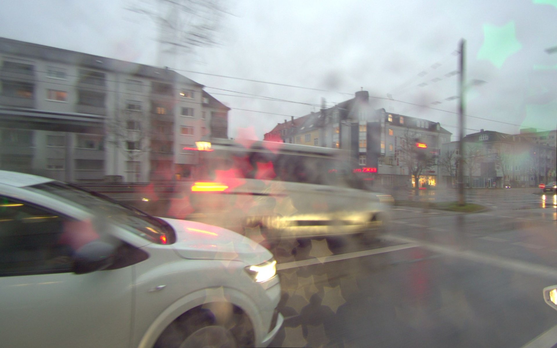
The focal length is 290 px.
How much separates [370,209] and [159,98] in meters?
6.15

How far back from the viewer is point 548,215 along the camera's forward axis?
35.9m

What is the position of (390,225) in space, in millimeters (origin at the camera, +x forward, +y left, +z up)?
(6571, -2530, -1090)

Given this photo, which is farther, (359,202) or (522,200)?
(522,200)

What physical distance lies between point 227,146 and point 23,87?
42402 millimetres

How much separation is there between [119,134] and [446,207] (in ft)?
125

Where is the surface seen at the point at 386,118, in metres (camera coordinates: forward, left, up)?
(61.95, -22.93, 12.10)

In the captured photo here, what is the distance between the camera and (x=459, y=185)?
48.3 feet

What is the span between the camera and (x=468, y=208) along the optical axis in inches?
543

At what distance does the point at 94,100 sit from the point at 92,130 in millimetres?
36012

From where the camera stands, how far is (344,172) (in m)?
6.08

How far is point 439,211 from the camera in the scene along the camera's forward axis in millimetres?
12458

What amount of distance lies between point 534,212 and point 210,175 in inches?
1837

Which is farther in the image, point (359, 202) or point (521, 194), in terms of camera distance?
point (521, 194)

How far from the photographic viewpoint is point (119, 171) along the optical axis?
37643 millimetres

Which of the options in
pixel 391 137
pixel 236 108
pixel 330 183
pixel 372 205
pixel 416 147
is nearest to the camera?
pixel 236 108

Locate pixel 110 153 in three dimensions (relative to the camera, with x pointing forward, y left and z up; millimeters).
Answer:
(37124, 22102, 2770)

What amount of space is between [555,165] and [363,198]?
43.6m

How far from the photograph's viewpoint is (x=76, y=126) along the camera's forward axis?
761 cm

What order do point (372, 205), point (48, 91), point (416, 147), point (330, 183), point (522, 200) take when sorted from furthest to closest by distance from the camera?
point (522, 200) > point (48, 91) > point (416, 147) > point (372, 205) > point (330, 183)

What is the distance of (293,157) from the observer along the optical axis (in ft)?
18.4

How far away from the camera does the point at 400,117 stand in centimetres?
6656

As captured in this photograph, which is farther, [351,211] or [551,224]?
[551,224]
